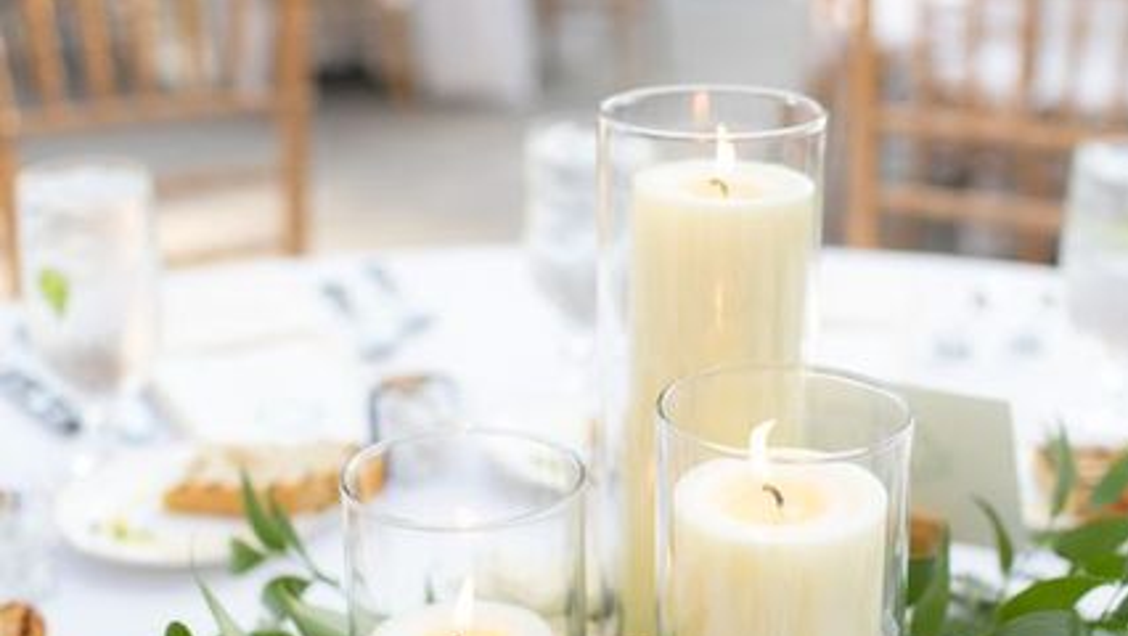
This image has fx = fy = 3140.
The stemmed glass at x=91, y=282 is approximately 0.07 m in width.
In terms of distance to the camera, between the stemmed glass at x=91, y=282 and the tall pillar candle in glass cylinder at x=692, y=284 the larger belongs to the stemmed glass.
In terms of distance to the camera, between the white dinner plate at x=141, y=515 and the white pillar candle at x=708, y=306 the larger belongs to the white dinner plate.
